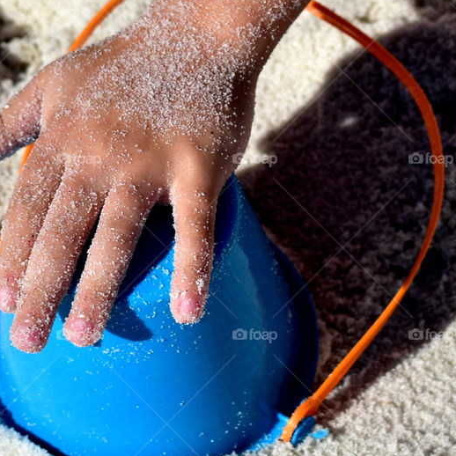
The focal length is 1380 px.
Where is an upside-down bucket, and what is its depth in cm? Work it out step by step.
Pixel: (185, 363)
Edge pixels: (47, 447), (438, 130)
Apparent size = √((438 − 47)² + (447 − 130)²) = 503 px
Physical size ≈ 19.5 cm
Depth = focal length × physical size / apparent size = 1380 × 19.5 / 503 = 53.5 cm
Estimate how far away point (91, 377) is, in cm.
51.9
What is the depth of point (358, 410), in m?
0.561
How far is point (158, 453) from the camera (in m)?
0.537
